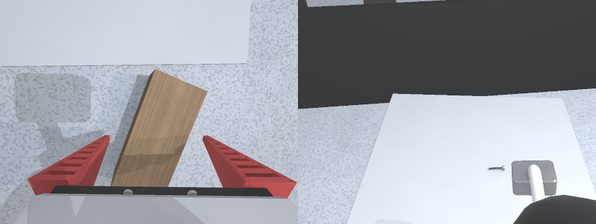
Quick one: depth of the block @ column 158, row 132 in centimetres? A rough figure will do.
13 cm
I'm trying to tell which is farther from the camera, point column 185, row 201 or point column 46, row 100.
Point column 46, row 100
Let me know the depth of point column 33, row 109. [centimetres] A rough figure will do.
16 cm
What depth does the camera see point column 255, row 124 at in centimetres? A rough figure will do.
20 cm
Is point column 145, row 57 less than 20 cm out from the lens? (yes/no)
Yes
